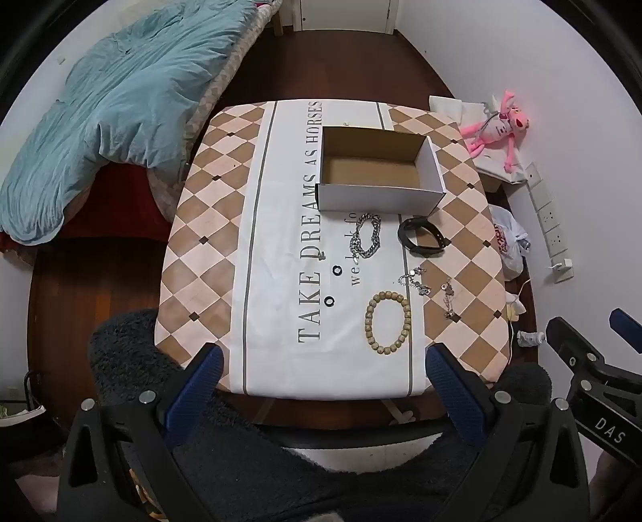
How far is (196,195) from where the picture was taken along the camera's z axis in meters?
0.38

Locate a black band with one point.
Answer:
(421, 237)

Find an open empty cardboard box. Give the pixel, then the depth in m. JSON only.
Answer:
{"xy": [377, 170], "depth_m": 0.387}

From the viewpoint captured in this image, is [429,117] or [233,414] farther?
[429,117]

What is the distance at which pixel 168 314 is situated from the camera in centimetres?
31.9

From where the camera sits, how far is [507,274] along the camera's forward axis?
0.72 metres

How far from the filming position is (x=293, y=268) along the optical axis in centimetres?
34.0

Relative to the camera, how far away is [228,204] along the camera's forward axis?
1.215 feet

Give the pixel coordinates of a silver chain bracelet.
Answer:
(366, 241)

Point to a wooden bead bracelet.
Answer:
(387, 327)

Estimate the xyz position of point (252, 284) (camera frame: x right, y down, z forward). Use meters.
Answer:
(-0.097, 0.016, 0.334)

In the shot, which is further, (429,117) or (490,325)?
(429,117)

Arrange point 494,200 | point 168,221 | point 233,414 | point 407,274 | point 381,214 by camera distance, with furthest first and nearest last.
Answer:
1. point 494,200
2. point 168,221
3. point 381,214
4. point 407,274
5. point 233,414

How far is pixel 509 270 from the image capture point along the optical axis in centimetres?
68.8

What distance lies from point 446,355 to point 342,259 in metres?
0.26

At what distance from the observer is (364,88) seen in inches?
43.29

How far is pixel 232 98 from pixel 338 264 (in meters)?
1.34

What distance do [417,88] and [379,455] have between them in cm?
172.6

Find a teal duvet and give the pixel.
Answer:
(100, 109)

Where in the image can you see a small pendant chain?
(449, 299)

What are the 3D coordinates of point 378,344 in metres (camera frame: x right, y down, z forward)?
(0.075, 0.095, 0.311)

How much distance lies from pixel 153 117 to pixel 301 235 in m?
0.39

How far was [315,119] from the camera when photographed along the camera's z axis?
427 mm
